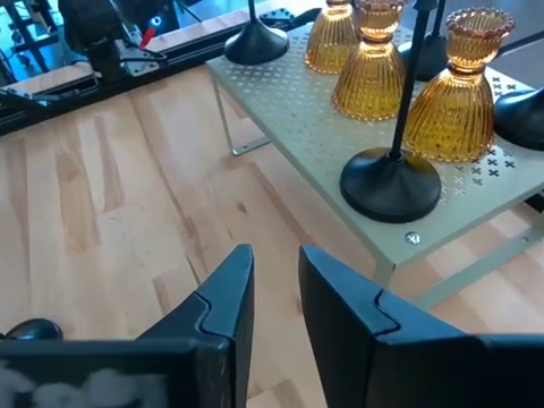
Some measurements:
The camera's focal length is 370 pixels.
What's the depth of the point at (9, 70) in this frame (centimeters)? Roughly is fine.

Approximately 165 centimeters.

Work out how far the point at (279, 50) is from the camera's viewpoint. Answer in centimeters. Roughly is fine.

Roughly 41 centimeters from the viewpoint.

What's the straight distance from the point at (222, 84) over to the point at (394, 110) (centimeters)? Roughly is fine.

approx 18 centimeters

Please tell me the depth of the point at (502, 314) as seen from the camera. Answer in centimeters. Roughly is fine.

The depth is 34 centimeters.

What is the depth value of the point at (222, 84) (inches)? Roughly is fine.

It's 16 inches away.

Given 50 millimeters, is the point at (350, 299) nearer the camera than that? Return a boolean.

False

